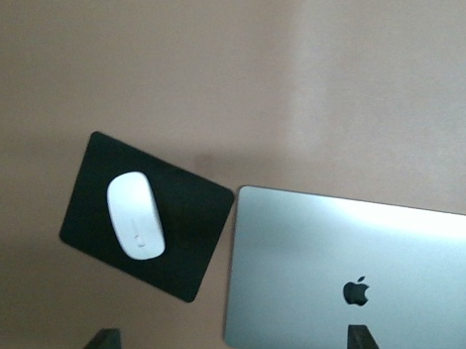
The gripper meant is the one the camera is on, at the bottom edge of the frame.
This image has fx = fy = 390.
The approach depth from the fingertips to the white mouse is about 12.2 in.
The left/right gap between the gripper fingers and the white mouse measures 5.8 in to the left.
